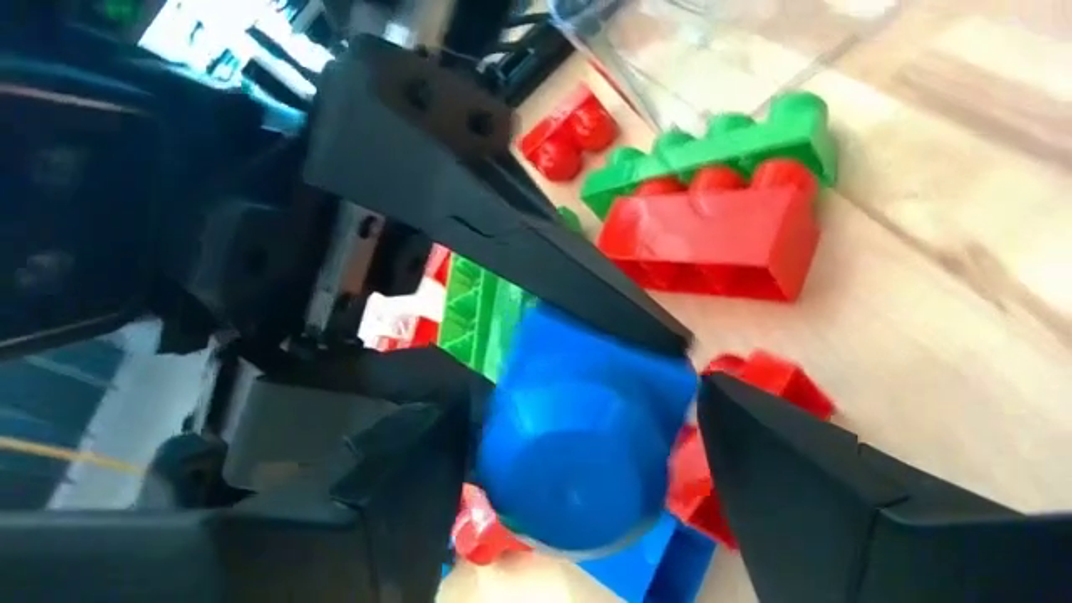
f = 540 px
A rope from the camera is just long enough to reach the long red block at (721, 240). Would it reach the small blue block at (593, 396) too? Yes
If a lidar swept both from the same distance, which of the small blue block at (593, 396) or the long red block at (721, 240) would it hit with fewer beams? The small blue block
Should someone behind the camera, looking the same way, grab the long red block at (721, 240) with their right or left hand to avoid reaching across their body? Right
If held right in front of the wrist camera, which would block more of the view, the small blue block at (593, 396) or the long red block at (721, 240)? The long red block
